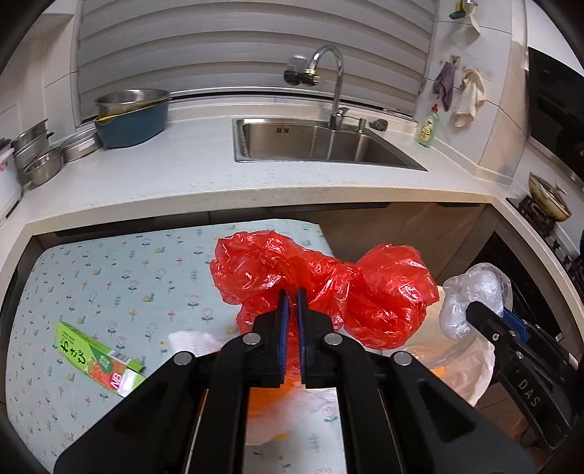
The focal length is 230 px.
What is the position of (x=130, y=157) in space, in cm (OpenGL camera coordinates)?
(-43.1, 21.0, -45.4)

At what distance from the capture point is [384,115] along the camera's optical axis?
36.24 inches

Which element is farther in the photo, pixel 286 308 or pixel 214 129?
pixel 214 129

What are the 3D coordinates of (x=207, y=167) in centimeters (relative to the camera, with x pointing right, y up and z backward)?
(-17.5, 14.4, -42.7)

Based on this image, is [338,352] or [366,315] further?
[366,315]

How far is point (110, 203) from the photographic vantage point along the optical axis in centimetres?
31.0

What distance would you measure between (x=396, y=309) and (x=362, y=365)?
6.9 centimetres

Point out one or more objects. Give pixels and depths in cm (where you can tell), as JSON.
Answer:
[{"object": "green carton", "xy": [97, 359]}, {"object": "crumpled red plastic bag", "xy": [321, 284], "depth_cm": 12.5}, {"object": "table", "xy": [110, 277], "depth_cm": 27.7}]

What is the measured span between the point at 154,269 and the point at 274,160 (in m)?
0.328

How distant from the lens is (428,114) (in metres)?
0.784

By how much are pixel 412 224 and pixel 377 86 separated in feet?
2.390

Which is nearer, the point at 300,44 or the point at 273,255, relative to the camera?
the point at 273,255

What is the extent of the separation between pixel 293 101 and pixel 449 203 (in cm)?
70.3

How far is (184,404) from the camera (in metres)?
0.049

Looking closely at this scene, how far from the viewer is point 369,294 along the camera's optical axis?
4.76 inches

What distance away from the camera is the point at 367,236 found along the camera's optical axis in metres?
0.578

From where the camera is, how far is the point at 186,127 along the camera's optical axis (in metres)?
0.640

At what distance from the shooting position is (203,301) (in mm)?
281
